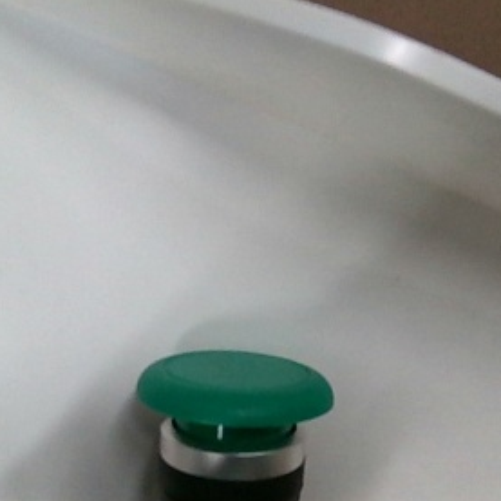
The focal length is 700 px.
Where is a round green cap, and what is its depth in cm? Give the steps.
Position in the image: (208, 387)
Edges: (138, 389), (331, 389)
Size in the image = 331 − 138 = 193 px
Real size ≈ 3.8 cm
Depth = focal length × real size / size in the image = 700 × 3.8 / 193 = 13.8 cm
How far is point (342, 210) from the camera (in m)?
0.163
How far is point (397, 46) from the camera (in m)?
0.097
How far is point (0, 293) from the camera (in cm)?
14.7
